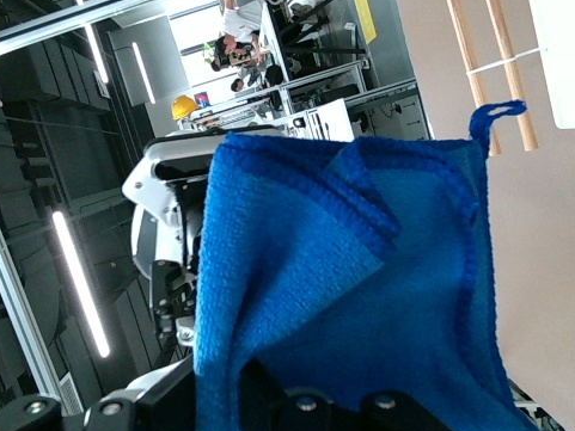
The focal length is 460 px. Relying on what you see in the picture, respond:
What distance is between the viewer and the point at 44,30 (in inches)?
39.61

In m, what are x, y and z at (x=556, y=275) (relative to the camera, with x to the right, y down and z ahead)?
(0.468, 0.104, 0.841)

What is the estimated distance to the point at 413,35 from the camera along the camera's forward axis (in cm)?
109.7

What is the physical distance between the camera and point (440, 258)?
0.142 metres

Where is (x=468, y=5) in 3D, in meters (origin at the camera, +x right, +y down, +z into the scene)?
(0.321, -0.376, 0.831)

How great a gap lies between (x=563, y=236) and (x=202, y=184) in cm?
70.7

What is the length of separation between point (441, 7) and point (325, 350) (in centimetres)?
95.7

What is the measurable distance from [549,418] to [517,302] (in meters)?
0.266

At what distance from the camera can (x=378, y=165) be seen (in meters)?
0.137

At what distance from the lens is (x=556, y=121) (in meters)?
0.693

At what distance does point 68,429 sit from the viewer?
10.5 cm

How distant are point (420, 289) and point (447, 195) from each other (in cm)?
2.9

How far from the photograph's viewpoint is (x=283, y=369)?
131 mm

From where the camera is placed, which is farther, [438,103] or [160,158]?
[438,103]

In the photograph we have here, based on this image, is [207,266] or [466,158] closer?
[207,266]

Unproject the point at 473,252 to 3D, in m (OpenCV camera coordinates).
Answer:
(0.055, 0.011, 0.142)

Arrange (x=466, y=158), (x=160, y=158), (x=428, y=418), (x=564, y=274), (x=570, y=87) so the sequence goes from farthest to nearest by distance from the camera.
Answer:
(x=564, y=274) → (x=570, y=87) → (x=160, y=158) → (x=466, y=158) → (x=428, y=418)

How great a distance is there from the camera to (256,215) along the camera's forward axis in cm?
12.0

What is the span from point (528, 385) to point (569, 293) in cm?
38.1

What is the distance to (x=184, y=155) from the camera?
0.896ft

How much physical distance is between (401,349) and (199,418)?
0.061m

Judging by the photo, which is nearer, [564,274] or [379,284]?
[379,284]

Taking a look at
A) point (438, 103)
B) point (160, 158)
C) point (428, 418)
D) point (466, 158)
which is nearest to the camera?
point (428, 418)
